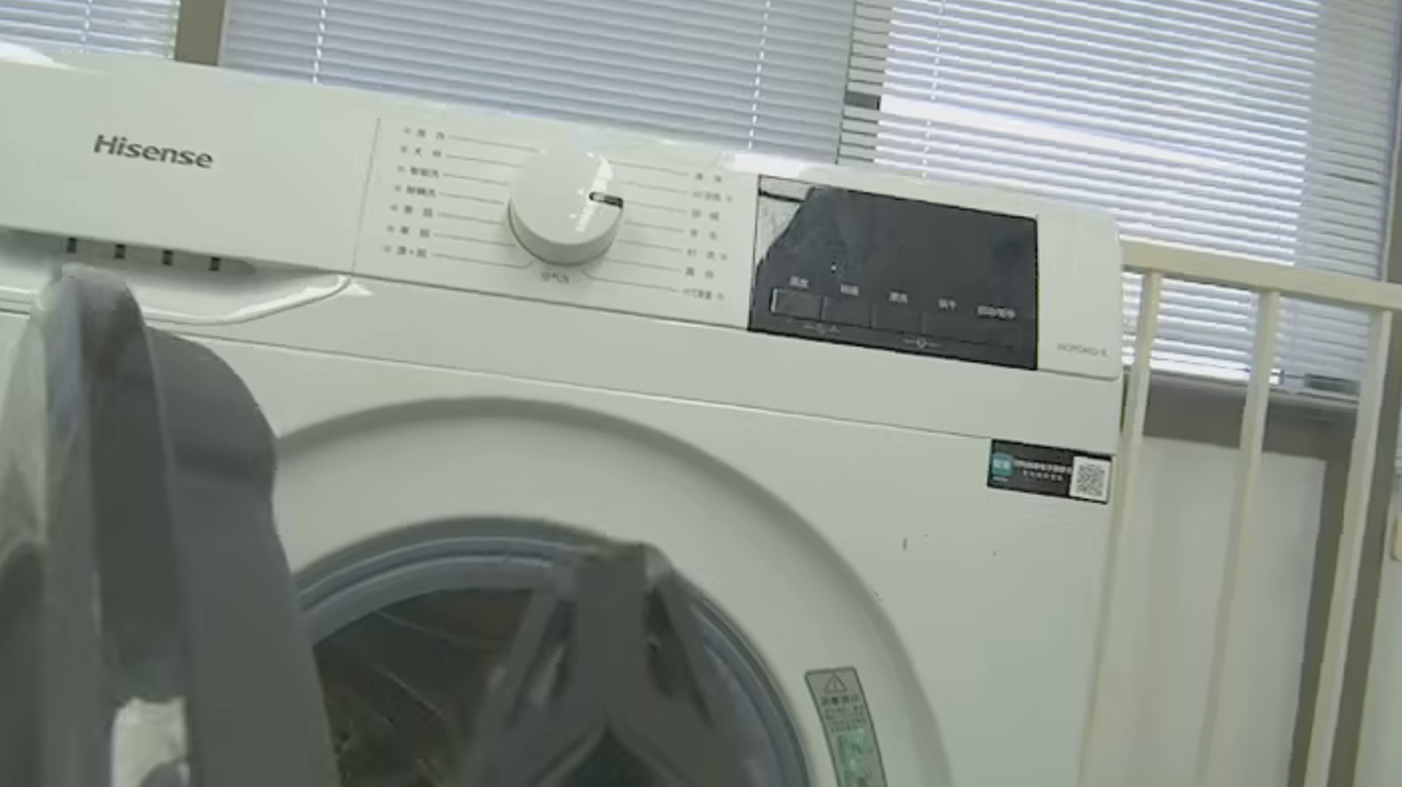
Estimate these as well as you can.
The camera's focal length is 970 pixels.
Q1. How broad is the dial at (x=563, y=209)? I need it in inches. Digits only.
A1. 2.1

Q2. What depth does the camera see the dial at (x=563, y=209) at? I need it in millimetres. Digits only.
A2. 464

